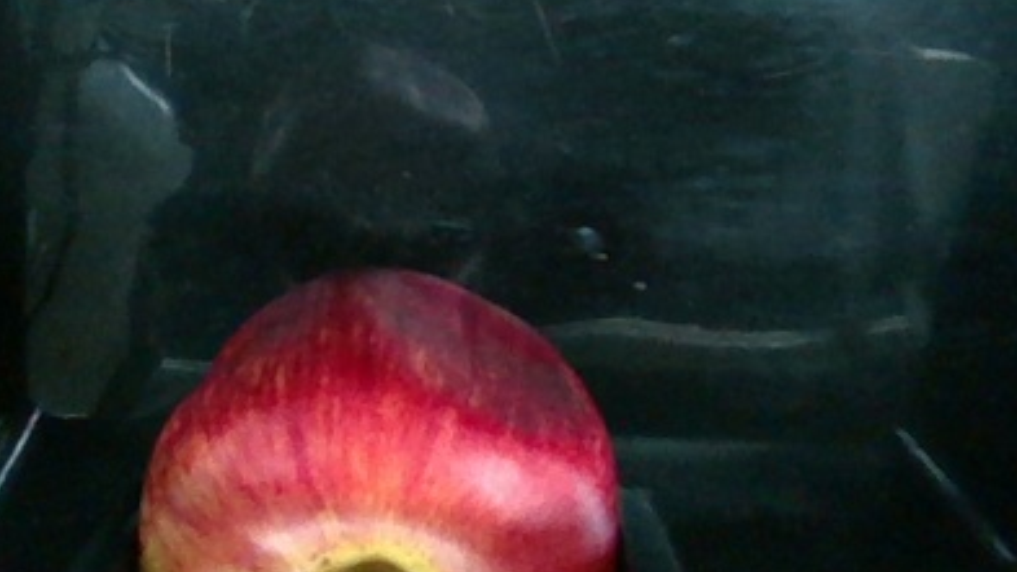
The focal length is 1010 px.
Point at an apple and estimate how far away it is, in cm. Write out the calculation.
Location: (381, 562)
Edges: (141, 531), (617, 531)
Size in the image = 617 − 141 = 476 px
Real size ≈ 6.4 cm
Depth = focal length × real size / size in the image = 1010 × 6.4 / 476 = 13.6 cm
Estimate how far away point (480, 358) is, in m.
0.14
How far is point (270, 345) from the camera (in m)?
0.15
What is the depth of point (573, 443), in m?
0.14
